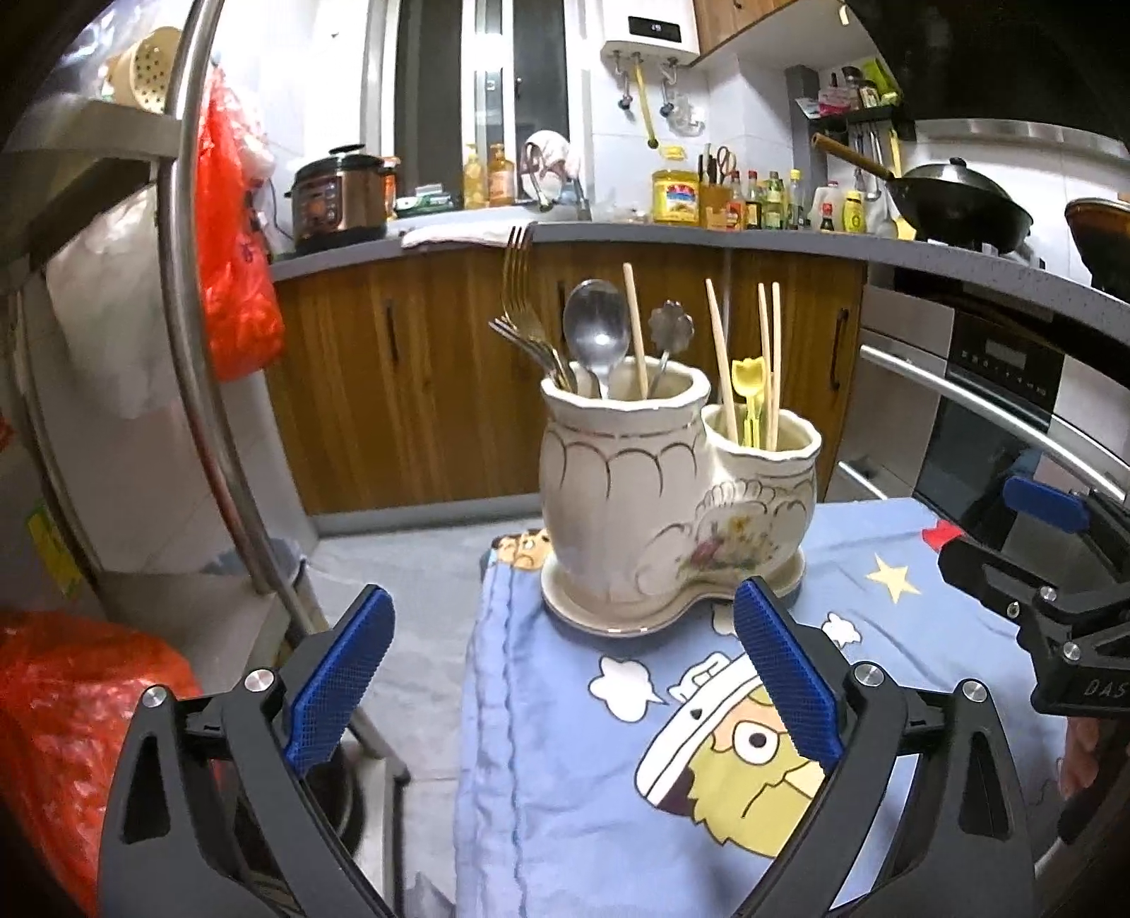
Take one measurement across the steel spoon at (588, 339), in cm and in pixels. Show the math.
Physical size ≈ 3.5 cm
Edges: (566, 342), (629, 335)
Size in pixels = √((629 − 566)² + (342 − 335)²) = 63 px
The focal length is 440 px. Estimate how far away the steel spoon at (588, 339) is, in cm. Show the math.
Distance = focal length × physical size ÷ size in pixels = 440 × 3.5 ÷ 63 = 24.4 cm
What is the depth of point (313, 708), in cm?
6.2
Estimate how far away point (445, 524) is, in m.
1.22
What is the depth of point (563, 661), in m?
0.24
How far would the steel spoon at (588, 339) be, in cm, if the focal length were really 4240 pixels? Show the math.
Distance = focal length × physical size ÷ size in pixels = 4240 × 3.5 ÷ 63 = 235.6 cm
